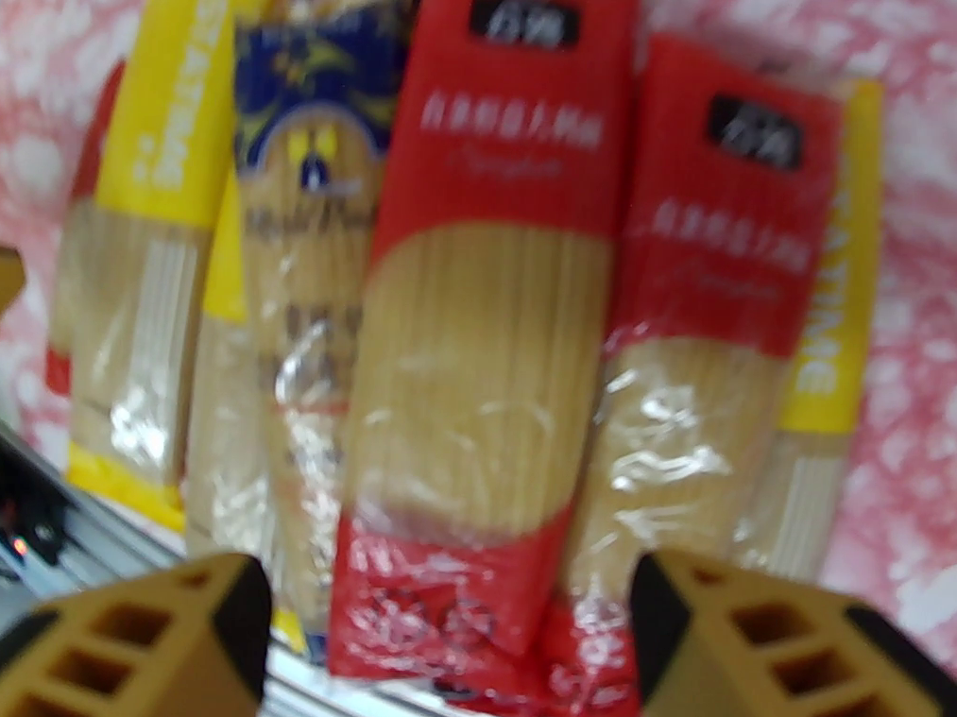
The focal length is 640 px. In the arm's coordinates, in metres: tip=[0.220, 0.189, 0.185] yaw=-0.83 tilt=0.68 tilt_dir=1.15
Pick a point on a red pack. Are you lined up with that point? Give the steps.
Red pack: pixel (515, 99)
Spot straight below the gripper: (567, 477)
Offset right in the image ≈ -0.012 m
Offset up in the image ≈ 0.128 m
Image right, in the arm's axes = (cos(yaw), sin(yaw)) = (cos(-0.83), sin(-0.83)) = (0.675, -0.738)
Image up, in the arm's axes = (-sin(yaw), cos(yaw)) = (0.738, 0.675)
Move = offset right × image right + offset up × image up = -0.012 × (0.675, -0.738) + 0.128 × (0.738, 0.675) = (0.086, 0.095) m
Goal = tip + move = (0.220, 0.189) + (0.086, 0.095) = (0.306, 0.284) m
Distance to move = √(0.086² + 0.095²) = 0.128 m
Lined up (within 0.02 m)? 0.128 ≥ 0.02, so no
